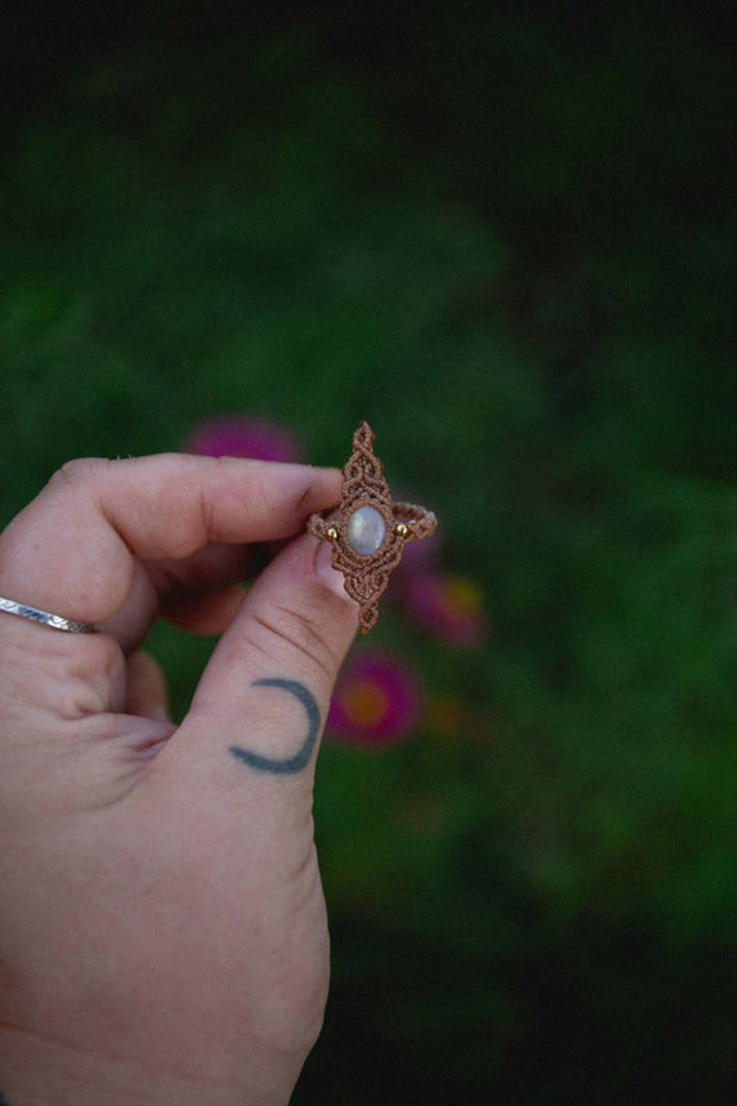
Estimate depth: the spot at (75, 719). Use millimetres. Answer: 217 mm
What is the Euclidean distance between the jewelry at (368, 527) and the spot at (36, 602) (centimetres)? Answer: 5.8 cm
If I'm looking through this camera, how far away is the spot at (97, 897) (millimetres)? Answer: 204 mm
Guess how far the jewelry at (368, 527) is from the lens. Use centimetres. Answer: 22.9 cm
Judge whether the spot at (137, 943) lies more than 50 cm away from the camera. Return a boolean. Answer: false
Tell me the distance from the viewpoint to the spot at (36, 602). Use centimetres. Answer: 22.3 cm
